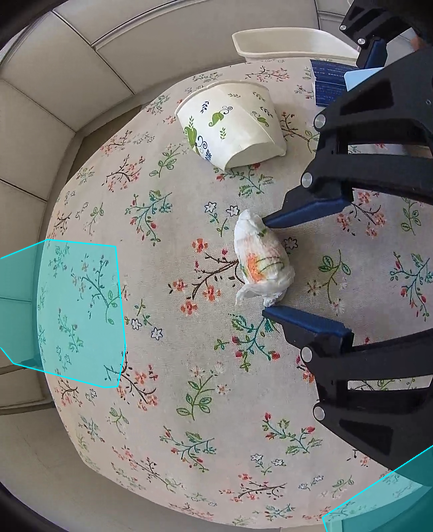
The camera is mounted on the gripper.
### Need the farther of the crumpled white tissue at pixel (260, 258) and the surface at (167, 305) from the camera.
The surface at (167, 305)

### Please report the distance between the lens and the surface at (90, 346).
5.9 in

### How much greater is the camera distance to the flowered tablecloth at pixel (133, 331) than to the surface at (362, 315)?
1.5 in

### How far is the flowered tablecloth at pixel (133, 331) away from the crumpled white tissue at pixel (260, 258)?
4.3 in

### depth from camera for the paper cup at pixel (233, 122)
4.6 in

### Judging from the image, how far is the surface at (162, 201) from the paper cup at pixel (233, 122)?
3.4 in

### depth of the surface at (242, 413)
4.5 in

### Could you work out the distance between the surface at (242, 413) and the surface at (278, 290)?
3.6 in

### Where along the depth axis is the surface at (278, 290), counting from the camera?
4.2 in

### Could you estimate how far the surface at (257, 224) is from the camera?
4.4 in

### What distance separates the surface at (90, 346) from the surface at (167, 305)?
3.6 in

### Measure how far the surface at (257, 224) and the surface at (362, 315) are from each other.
3.5 in

